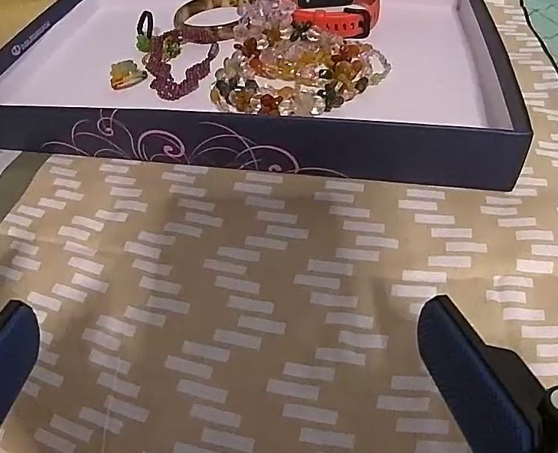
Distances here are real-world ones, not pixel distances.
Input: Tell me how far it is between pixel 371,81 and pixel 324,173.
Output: 7.4 cm
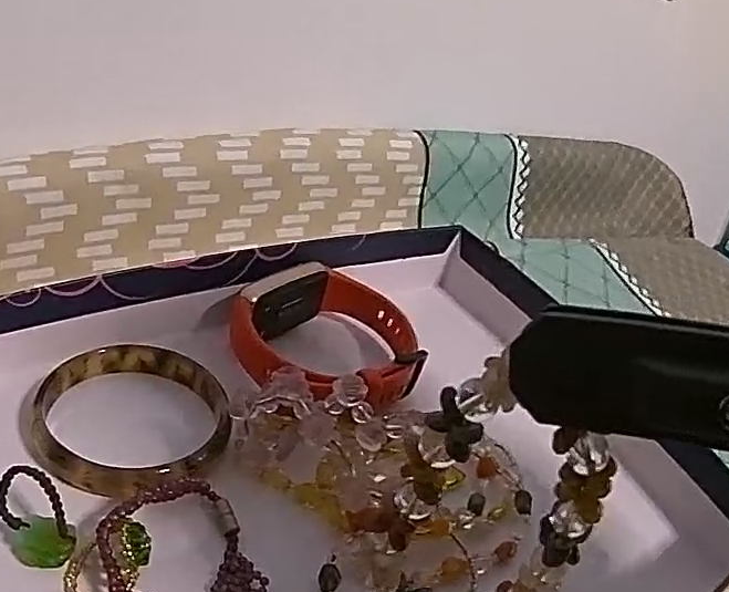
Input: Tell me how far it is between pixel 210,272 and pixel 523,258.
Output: 19.1 cm
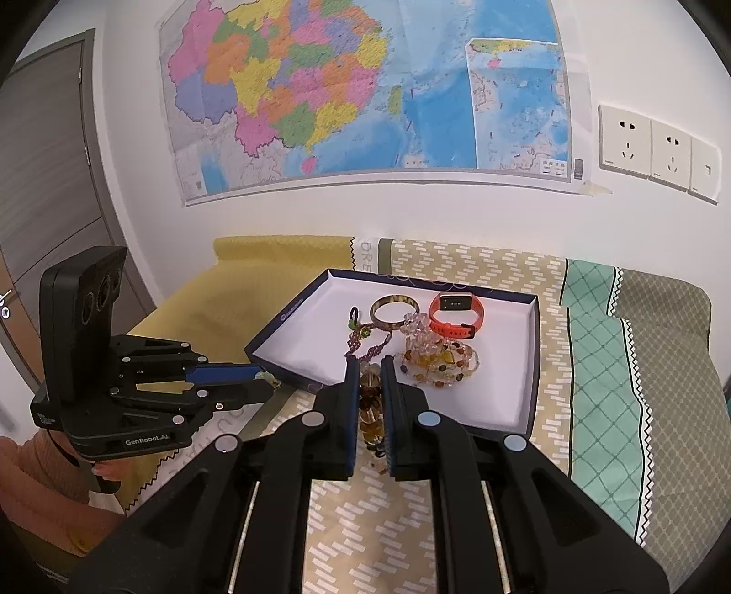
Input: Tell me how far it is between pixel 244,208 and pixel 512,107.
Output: 56.4 cm
